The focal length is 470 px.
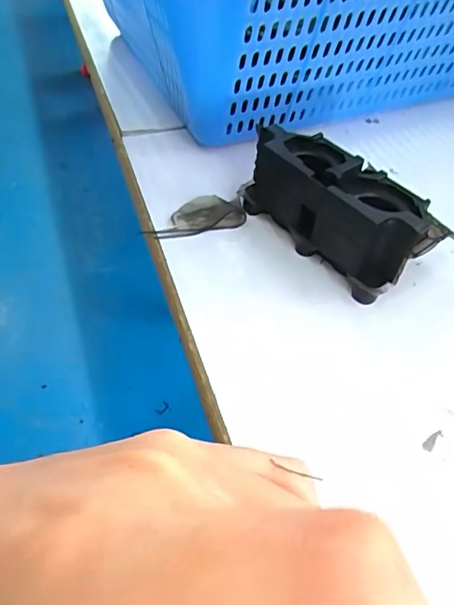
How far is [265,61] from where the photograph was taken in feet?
0.904

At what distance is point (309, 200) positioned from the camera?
24.5cm

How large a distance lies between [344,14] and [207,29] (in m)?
0.083

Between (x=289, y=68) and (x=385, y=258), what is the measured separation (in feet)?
0.449

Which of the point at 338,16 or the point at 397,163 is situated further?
the point at 397,163

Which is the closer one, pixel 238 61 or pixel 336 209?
pixel 336 209

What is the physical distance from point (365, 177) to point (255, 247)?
70 mm

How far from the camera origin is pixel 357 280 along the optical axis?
0.245 m

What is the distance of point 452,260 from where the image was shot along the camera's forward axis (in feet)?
0.917

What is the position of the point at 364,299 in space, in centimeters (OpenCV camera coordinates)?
(7.2, -0.2, 24.9)

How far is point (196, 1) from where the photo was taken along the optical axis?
0.222 meters

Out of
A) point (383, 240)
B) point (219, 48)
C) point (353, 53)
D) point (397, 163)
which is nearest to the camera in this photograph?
point (383, 240)

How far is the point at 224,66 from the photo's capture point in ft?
0.890

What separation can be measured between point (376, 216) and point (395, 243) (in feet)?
0.055

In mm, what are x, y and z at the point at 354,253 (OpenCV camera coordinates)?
(64, -25, 238)

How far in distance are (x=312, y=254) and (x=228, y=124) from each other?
0.105 meters

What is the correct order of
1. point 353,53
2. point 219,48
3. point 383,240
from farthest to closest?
1. point 353,53
2. point 219,48
3. point 383,240

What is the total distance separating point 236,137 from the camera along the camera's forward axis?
323mm

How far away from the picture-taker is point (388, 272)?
23.9cm

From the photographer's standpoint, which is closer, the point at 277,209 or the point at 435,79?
the point at 277,209

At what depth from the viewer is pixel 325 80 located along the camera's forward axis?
0.310m

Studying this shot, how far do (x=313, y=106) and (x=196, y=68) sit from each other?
0.296ft

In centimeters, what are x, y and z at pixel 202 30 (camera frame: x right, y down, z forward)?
(-1.3, -14.0, 24.4)
